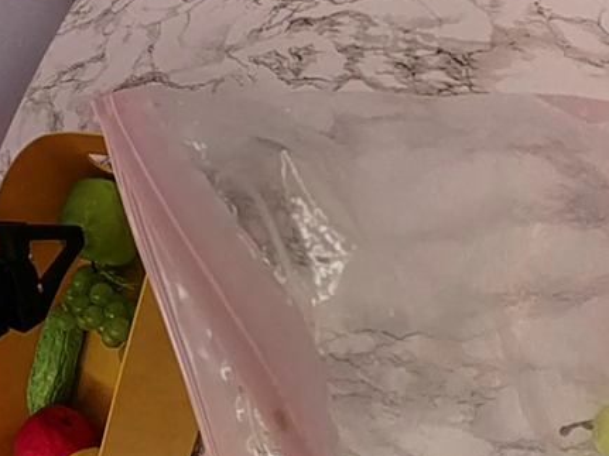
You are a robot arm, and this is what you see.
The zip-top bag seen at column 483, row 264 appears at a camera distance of 297 millimeters.
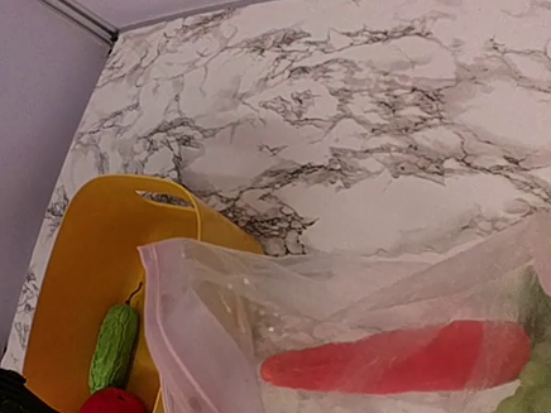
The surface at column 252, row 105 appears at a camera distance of 488 millimeters.
